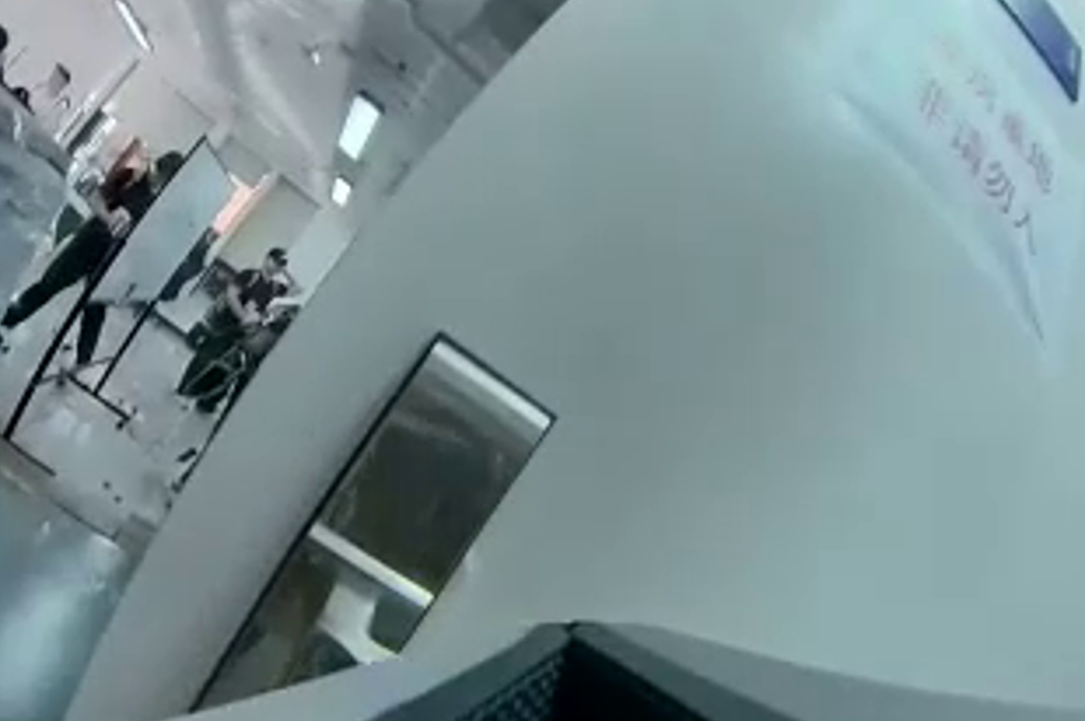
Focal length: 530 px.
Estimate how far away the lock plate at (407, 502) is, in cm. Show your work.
Physical size ≈ 6.6 cm
Edge pixels: (317, 515), (437, 594)
Apparent size = √((437 − 317)² + (594 − 515)²) = 144 px
Distance = focal length × physical size / apparent size = 530 × 6.6 / 144 = 24.3 cm
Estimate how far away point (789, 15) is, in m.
0.295
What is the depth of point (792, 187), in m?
0.289
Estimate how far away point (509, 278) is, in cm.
25.2
